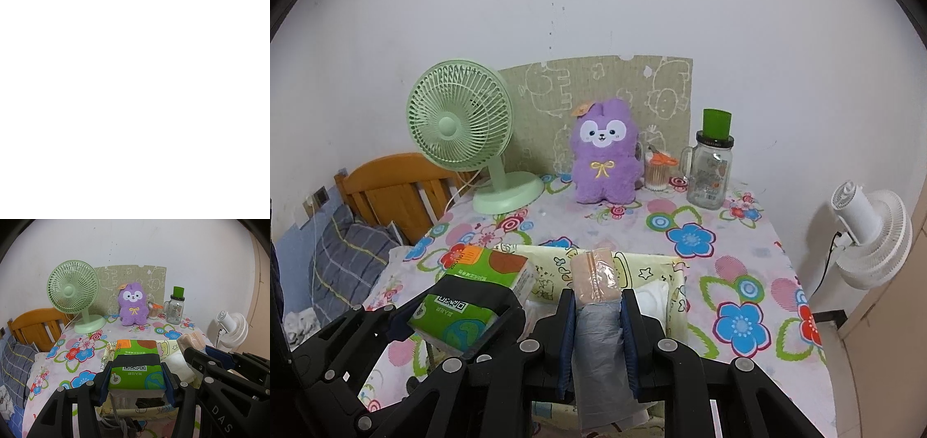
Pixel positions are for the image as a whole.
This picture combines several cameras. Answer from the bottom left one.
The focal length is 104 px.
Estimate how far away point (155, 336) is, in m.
0.414
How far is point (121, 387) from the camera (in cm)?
8.0
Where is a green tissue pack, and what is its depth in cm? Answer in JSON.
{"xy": [136, 365], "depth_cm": 9.9}
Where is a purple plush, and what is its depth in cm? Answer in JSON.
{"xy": [132, 306], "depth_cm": 44.8}
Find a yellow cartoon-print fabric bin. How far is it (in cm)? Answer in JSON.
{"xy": [108, 352], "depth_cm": 20.9}
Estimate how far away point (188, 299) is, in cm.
56.6
